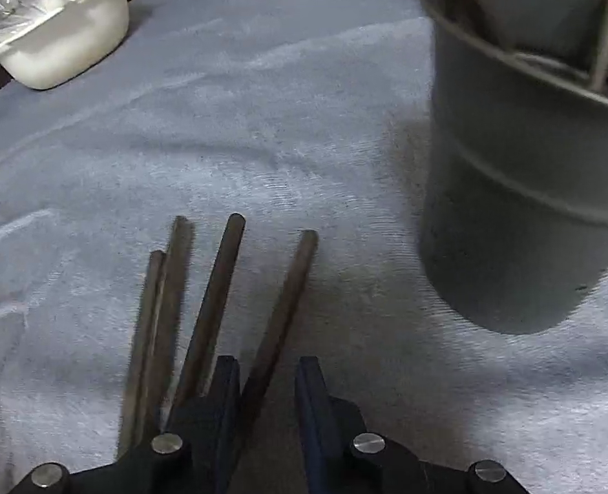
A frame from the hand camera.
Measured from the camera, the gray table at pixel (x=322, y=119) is 213 mm away.
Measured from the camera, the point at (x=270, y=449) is 119 mm away.
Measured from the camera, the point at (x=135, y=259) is 177 mm away.
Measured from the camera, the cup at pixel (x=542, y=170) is 70 mm away.
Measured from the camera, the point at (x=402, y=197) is 172 mm away.
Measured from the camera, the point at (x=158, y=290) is 163 mm away.
